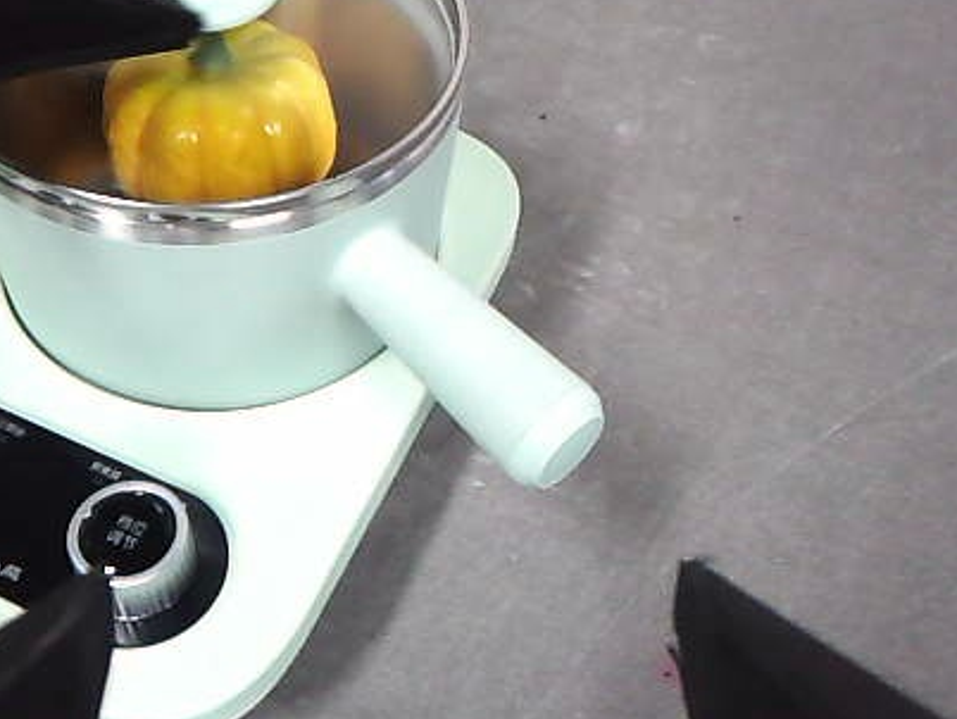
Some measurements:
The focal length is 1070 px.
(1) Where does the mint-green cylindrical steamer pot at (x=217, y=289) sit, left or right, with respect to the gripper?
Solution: Left
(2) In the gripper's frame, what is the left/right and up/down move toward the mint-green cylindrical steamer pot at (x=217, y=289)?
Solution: Left 0.048 meters / down 0.020 meters
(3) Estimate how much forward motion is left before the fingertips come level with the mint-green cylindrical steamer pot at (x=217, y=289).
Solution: About 0.175 meters
